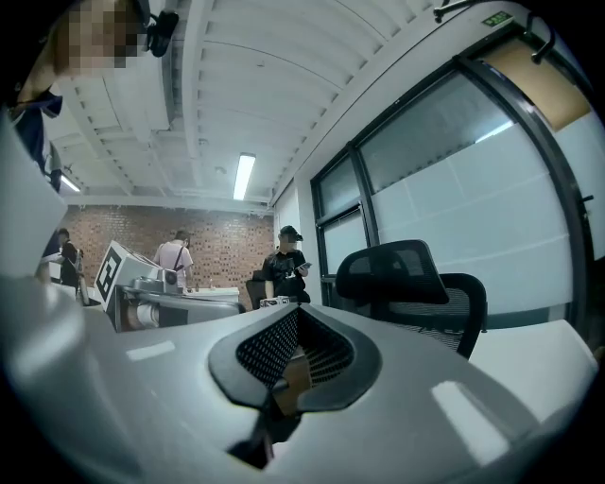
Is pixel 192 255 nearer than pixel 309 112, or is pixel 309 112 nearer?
pixel 309 112

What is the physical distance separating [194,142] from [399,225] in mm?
2601

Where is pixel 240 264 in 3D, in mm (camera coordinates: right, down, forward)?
(-1311, 549, 2852)

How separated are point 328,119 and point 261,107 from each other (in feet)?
2.656

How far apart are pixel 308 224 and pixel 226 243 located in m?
1.831

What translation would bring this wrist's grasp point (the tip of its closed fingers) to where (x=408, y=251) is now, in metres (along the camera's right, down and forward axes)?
(0.285, -0.017, 0.217)

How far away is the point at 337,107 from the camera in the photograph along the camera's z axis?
1.261 metres

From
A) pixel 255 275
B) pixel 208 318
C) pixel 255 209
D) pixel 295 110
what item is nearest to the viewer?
pixel 208 318

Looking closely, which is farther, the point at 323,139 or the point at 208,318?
the point at 323,139

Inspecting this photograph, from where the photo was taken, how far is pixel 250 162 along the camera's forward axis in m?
1.642

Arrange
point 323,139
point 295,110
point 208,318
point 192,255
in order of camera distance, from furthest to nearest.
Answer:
point 192,255, point 323,139, point 295,110, point 208,318

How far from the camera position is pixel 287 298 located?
3.704ft

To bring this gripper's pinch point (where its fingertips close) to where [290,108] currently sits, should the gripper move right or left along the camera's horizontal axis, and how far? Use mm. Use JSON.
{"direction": "left", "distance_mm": 135}

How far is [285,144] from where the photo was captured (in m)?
1.906

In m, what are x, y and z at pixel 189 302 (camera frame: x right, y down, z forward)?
(-0.099, 0.057, 0.099)

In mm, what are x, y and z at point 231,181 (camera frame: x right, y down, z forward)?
(-1428, -1144, 2571)

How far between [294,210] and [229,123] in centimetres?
158.3

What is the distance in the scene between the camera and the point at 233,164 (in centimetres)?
215.9

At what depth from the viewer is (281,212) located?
2.922 meters

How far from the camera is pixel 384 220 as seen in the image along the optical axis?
1305mm

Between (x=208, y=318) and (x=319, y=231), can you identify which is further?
(x=319, y=231)

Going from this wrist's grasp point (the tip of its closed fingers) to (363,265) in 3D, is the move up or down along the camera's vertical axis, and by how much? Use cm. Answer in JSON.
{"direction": "down", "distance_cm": 3.7}

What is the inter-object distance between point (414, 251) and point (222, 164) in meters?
2.748

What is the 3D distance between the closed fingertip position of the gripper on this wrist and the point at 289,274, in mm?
1342

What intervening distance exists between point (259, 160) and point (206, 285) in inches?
99.31

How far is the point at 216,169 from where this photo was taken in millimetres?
1758

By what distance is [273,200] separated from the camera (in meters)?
3.131
